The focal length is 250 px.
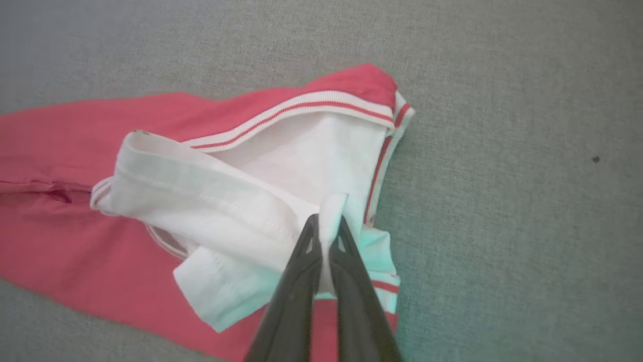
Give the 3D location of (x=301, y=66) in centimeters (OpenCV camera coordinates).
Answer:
(-1.5, -9.7, 17.7)

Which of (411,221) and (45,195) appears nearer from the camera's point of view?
(411,221)

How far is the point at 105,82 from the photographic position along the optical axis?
0.647 ft

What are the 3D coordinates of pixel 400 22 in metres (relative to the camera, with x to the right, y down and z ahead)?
(0.059, -0.133, 0.181)

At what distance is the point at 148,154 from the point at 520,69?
0.23 metres

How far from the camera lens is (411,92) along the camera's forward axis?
16.4cm

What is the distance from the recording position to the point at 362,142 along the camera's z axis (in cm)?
12.7

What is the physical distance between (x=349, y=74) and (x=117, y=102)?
0.17 metres

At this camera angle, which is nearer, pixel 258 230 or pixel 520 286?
pixel 258 230

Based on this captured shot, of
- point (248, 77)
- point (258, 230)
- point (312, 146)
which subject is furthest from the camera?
point (248, 77)

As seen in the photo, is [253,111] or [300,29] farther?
[300,29]

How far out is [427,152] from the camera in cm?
15.3

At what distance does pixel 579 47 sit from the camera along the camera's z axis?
164 mm

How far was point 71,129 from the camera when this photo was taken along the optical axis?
17.5cm

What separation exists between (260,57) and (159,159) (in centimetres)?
12.1

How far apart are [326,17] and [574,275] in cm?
23.6

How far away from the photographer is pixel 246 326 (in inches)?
5.65

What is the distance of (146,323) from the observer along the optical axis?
0.496 ft

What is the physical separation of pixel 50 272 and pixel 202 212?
14.5cm

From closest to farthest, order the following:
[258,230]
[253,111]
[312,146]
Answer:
[258,230] < [312,146] < [253,111]

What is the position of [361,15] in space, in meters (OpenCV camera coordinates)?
(0.031, -0.142, 0.187)

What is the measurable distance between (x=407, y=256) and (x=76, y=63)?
31.8 cm

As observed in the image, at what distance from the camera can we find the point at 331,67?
0.17m
